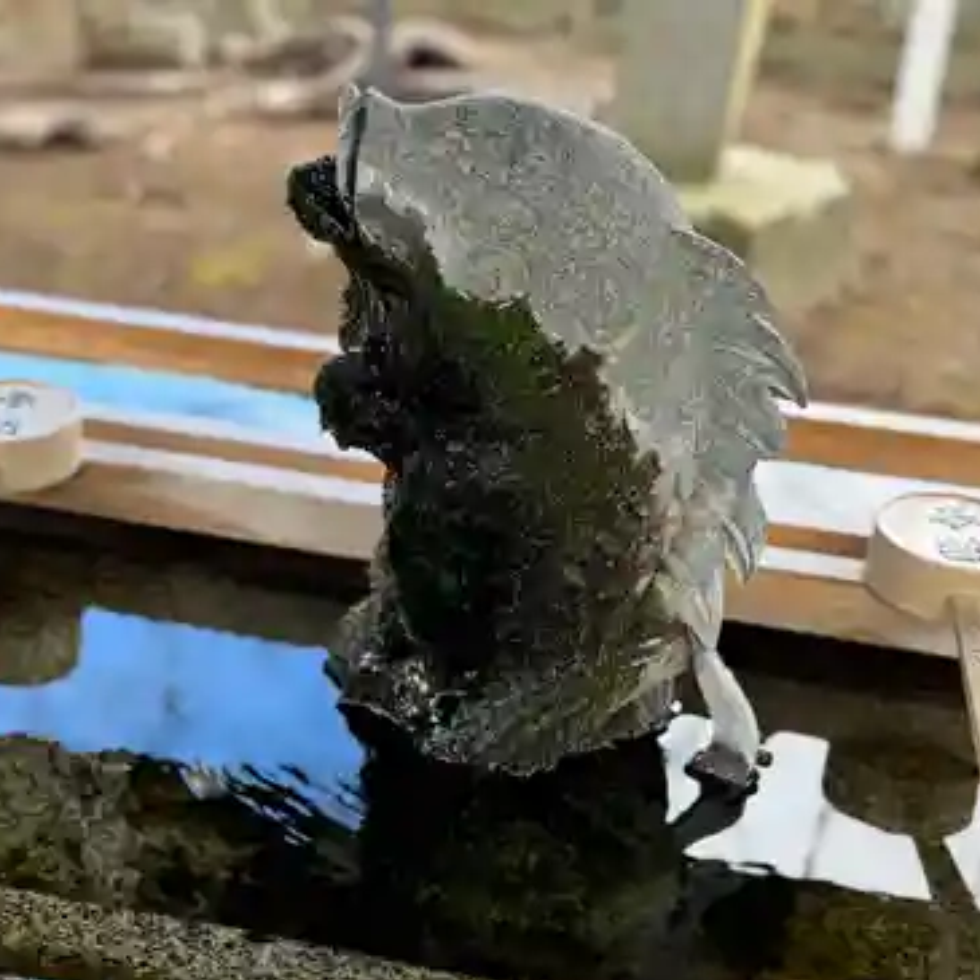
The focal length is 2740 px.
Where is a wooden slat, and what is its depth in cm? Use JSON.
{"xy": [49, 323], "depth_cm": 185.7}
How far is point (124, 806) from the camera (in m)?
1.46
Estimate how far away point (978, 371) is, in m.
2.21
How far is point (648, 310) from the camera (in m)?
1.37
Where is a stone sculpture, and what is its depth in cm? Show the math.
Pixel: (541, 428)
Edges: (481, 95), (594, 745)
Size in the image = √((594 − 481)² + (745 − 95)²) = 660 px
Real size ≈ 33.6 cm
Distance from the camera = focal length × real size ÷ size in the image = 2740 × 33.6 ÷ 660 = 139.5 cm
